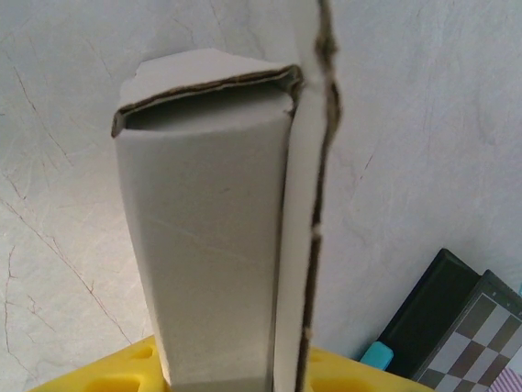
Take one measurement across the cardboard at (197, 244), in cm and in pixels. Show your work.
Physical span ≈ 2.3 cm
Edges: (132, 239), (278, 251)
Span in pixels = √((278 − 132)² + (251 − 239)²) = 146 px
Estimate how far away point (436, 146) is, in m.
0.267
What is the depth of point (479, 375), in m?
0.374
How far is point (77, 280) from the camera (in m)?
0.187
